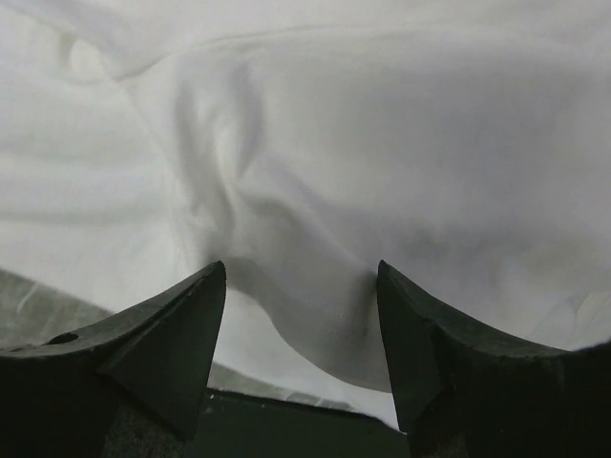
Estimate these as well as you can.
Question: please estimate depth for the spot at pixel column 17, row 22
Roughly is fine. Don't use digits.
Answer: one hundred twenty-one millimetres

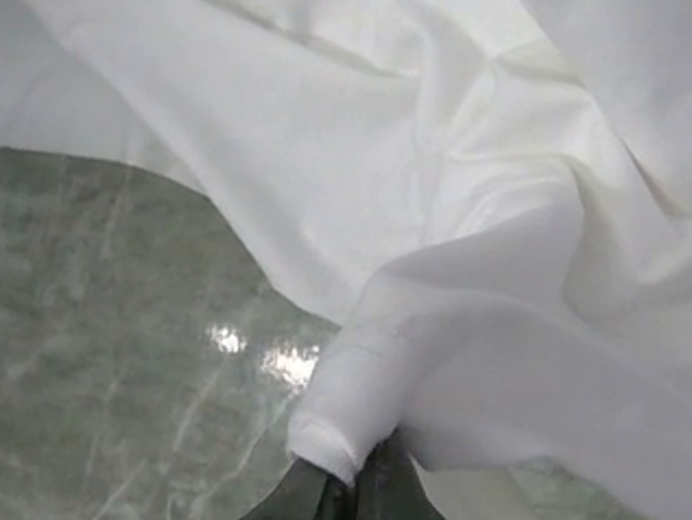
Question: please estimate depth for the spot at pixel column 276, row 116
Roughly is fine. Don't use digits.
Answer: three hundred four millimetres

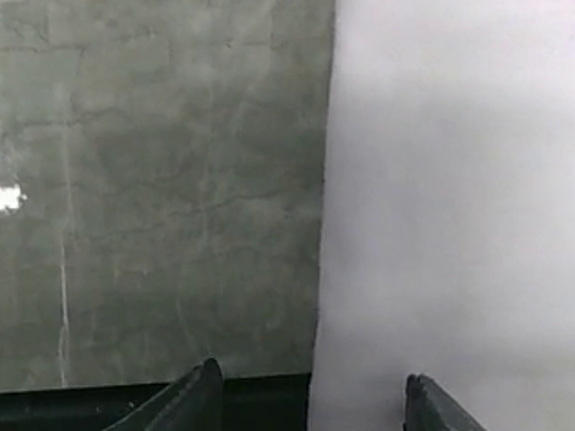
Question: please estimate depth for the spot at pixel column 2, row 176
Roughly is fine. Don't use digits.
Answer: one hundred thirty-five millimetres

